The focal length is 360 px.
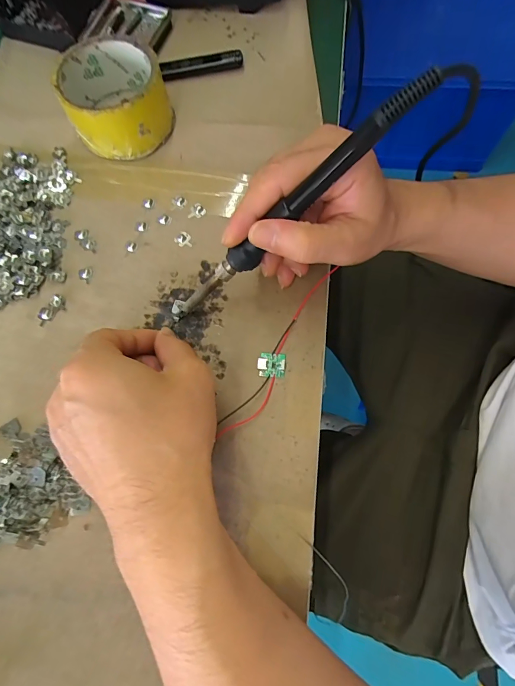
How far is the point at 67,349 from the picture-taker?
0.888ft

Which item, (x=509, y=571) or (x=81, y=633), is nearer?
(x=81, y=633)

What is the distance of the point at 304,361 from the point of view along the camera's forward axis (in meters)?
0.263

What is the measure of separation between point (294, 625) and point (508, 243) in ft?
0.982

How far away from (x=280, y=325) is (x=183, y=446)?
12.5cm

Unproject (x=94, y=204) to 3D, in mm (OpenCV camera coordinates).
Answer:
(-139, -118, 307)

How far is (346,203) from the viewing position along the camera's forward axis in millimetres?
218

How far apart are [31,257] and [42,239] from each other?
0.017 meters

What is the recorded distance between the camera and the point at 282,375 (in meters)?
0.261

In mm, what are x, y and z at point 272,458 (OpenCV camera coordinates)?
(10, 78, 245)

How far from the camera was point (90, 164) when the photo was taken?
32.0cm

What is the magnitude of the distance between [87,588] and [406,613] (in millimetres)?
293

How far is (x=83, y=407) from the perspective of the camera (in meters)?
0.175

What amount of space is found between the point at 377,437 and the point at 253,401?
196mm

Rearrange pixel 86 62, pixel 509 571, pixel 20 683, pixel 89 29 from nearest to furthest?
pixel 20 683 → pixel 509 571 → pixel 86 62 → pixel 89 29

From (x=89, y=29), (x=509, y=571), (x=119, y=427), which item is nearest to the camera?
(x=119, y=427)

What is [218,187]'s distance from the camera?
309 mm

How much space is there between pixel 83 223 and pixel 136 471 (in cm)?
22.6

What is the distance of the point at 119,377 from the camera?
0.584 ft

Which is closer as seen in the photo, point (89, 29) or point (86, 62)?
point (86, 62)

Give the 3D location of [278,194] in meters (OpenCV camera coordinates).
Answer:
(0.012, -0.087, 0.211)

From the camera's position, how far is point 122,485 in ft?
0.555

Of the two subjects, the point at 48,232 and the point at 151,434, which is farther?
the point at 48,232
